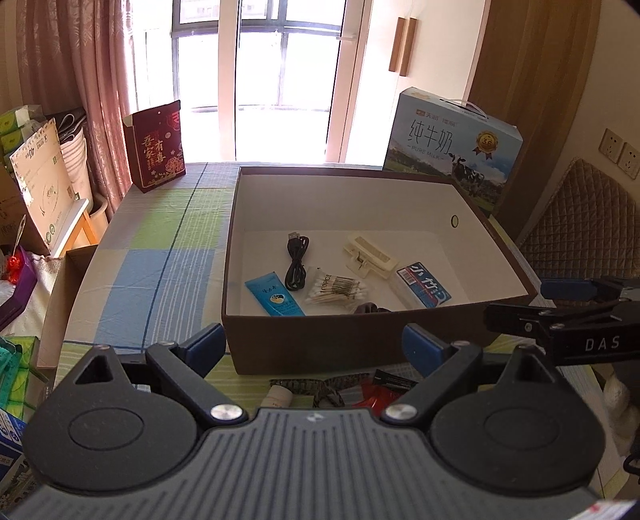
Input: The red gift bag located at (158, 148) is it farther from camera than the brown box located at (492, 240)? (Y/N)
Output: Y
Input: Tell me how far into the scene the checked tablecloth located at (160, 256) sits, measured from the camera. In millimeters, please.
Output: 407 mm
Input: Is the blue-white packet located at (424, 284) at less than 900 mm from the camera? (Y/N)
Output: Y
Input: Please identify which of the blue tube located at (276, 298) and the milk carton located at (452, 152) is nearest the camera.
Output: the blue tube
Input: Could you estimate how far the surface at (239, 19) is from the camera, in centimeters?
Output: 113.2 cm
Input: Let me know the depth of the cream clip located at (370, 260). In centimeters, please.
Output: 41.4 cm
